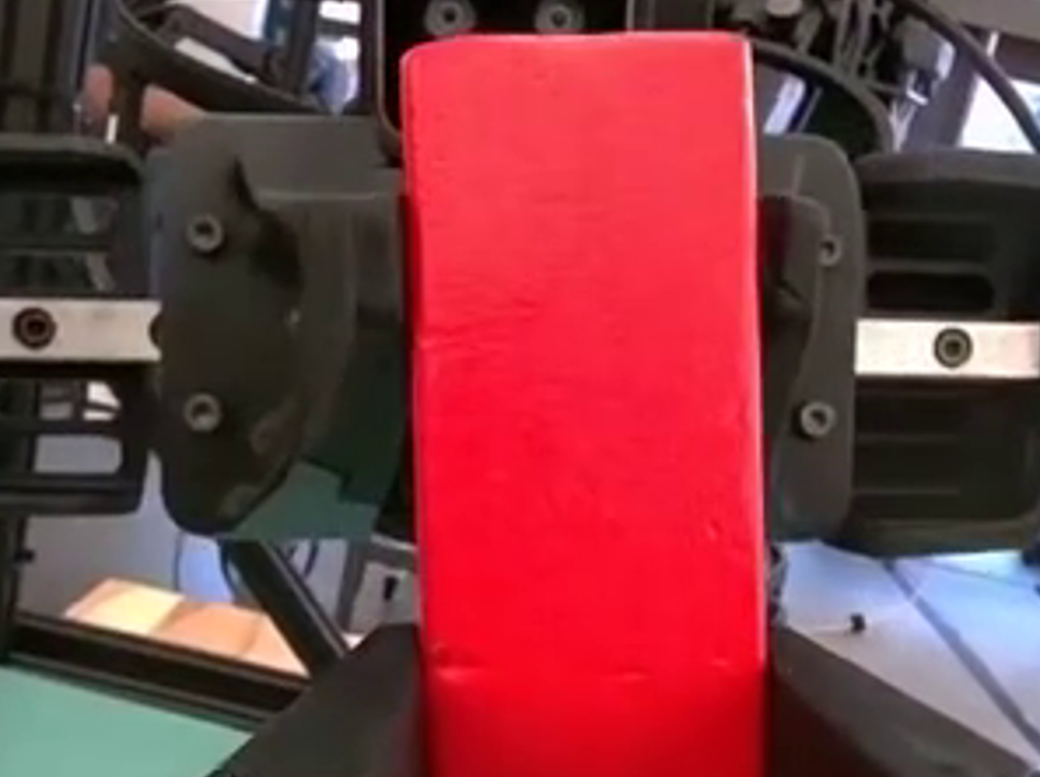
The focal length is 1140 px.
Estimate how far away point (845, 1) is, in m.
0.381
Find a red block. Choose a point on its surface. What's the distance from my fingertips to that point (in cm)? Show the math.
Where the fingertips would meet: pixel (611, 688), depth: about 10.9 cm
Red block: pixel (576, 134), depth: about 9.2 cm
Ahead = object depth - fingertip depth = 9.2 - 10.9 = -1.7 cm
Right of the fingertips: about -0.4 cm
Down from the fingertips: about -4.8 cm
Straight-line distance = sqrt(ahead^2 + right^2 + down^2) = sqrt((-1.7)^2 + (-0.4)^2 + (-4.8)^2) = 5.1 cm
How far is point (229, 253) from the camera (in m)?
0.160
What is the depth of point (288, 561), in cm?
55.3
